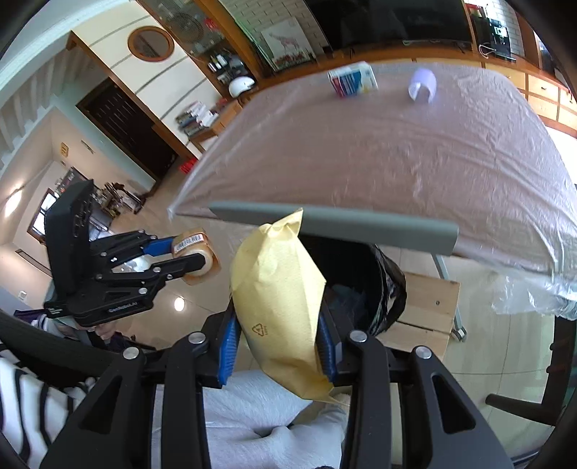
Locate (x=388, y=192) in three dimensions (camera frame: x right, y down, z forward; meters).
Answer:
(0.111, -0.052, 0.200)

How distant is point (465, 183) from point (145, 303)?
0.31 m

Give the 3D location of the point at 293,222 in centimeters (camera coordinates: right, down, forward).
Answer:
(0.7, -1.0, 9.9)

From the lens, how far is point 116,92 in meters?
2.17

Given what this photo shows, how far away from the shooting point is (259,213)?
25.1 centimetres

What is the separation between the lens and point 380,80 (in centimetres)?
31.5

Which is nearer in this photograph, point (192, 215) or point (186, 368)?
point (186, 368)

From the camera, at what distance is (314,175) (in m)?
0.26

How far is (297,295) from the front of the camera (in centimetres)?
8.9

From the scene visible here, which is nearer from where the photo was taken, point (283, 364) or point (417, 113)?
point (283, 364)

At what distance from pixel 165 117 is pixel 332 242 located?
6.591 ft

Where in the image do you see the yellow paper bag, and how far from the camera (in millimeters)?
(278,288), 89 millimeters

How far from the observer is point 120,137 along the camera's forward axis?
8.095 feet

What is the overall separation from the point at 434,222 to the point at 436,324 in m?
0.38

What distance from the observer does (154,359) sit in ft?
0.23

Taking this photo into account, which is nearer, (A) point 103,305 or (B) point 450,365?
(A) point 103,305

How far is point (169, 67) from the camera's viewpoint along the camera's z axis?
1470 mm

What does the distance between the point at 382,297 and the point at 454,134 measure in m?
0.23
